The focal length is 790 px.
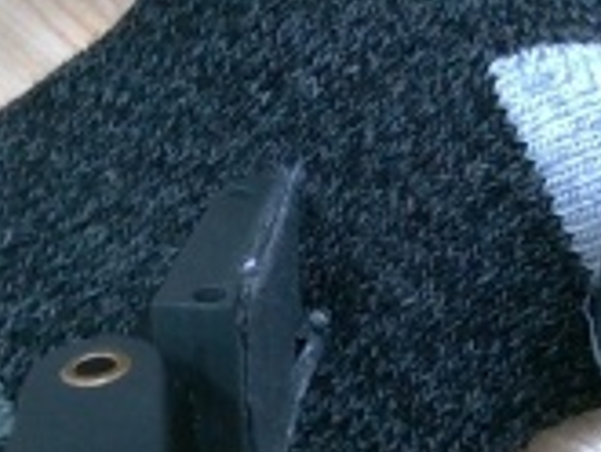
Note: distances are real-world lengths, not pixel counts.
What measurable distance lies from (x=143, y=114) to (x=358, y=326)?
0.047 meters

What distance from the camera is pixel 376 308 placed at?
0.101 meters

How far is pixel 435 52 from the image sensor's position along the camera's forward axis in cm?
12.2

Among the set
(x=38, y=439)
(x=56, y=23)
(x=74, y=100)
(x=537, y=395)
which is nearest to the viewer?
(x=38, y=439)

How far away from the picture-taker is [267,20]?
5.13 inches

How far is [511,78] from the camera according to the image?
0.117 metres

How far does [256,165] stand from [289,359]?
3.5 cm

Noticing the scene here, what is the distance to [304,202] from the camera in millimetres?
110

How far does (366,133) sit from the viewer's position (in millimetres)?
116

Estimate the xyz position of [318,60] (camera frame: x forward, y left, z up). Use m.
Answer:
(0.125, -0.003, 0.026)

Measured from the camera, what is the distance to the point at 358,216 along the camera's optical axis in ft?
0.356

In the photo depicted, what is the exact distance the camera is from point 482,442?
96mm

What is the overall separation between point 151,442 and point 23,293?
0.163 ft

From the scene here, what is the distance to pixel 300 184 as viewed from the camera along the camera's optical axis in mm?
107

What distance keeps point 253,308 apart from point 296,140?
0.047 metres

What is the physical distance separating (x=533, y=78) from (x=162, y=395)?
77mm

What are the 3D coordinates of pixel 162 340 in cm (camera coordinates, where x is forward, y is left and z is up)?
(7.2, 1.2, -1.0)

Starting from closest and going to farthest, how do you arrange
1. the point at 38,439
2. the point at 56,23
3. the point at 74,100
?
the point at 38,439 → the point at 74,100 → the point at 56,23

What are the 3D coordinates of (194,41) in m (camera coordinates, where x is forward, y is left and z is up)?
(0.129, 0.017, 0.030)

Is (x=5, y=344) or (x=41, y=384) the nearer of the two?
(x=41, y=384)

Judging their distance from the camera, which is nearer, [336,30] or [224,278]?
[224,278]

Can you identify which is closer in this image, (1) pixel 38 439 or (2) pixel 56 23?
(1) pixel 38 439

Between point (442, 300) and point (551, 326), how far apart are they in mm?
15
